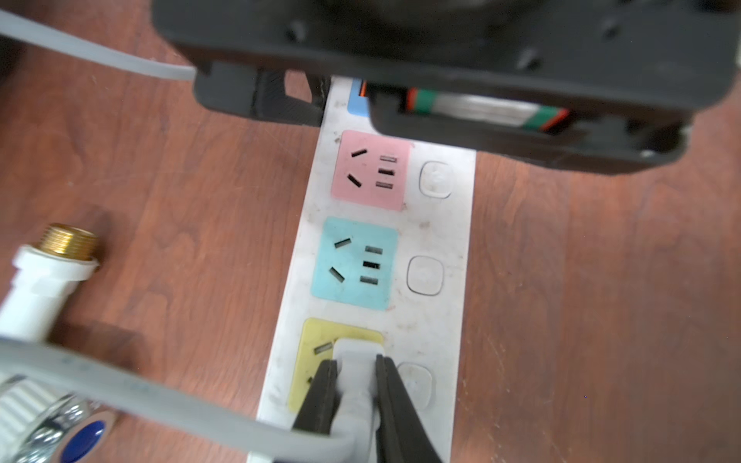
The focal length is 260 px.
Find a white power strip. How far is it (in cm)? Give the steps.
Position in the image: (420, 320)
Edge pixels: (294, 248), (464, 284)
Apparent size = sqrt((464 - 294)^2 + (284 - 248)^2) = 174 px
Actual size: about 7.4 cm
Depth = focal length * actual size / apparent size = 260 * 7.4 / 174 = 11.1 cm
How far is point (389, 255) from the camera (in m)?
0.111
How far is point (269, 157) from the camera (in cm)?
15.5
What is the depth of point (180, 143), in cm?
15.7
